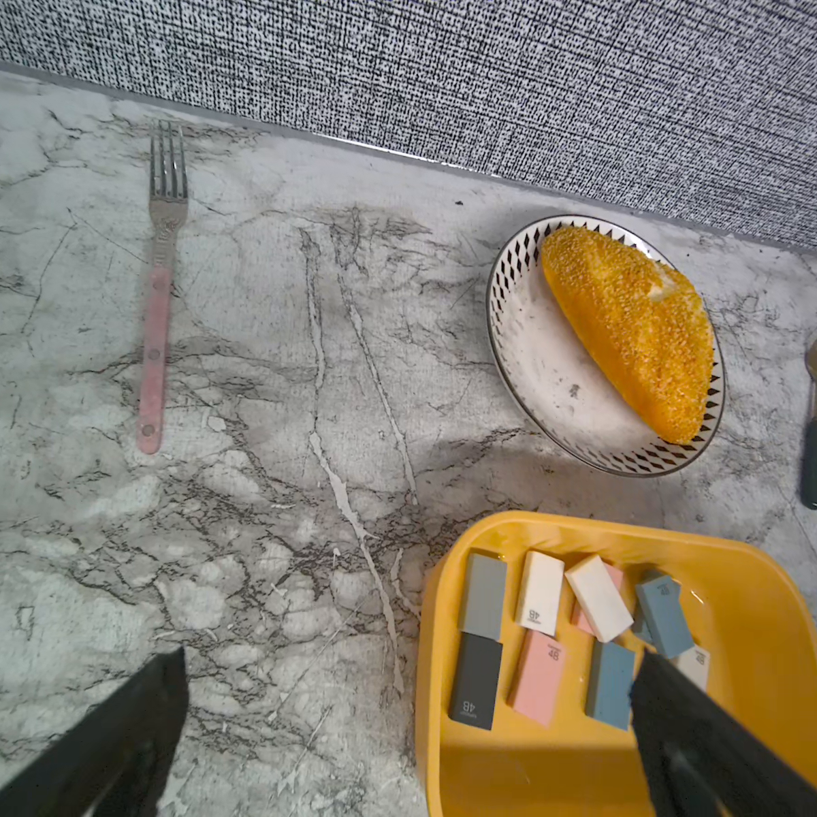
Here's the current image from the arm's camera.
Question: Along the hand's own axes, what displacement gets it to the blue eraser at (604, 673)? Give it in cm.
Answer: Right 3.9 cm / up 0.7 cm / back 0.5 cm

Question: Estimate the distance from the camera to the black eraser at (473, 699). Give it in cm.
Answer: 25.6 cm

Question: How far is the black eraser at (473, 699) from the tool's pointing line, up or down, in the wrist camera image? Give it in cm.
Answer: Down 16.0 cm

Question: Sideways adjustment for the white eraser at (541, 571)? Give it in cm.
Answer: Right 8.9 cm

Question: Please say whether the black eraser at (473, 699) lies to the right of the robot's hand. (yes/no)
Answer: Yes

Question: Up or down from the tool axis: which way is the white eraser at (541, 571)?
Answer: Down

